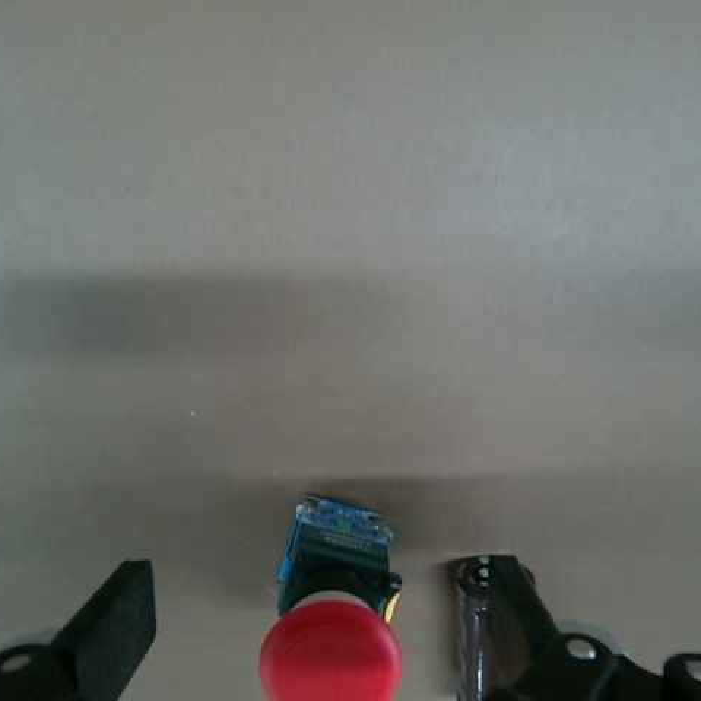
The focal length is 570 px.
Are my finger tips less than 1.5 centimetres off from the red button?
No.
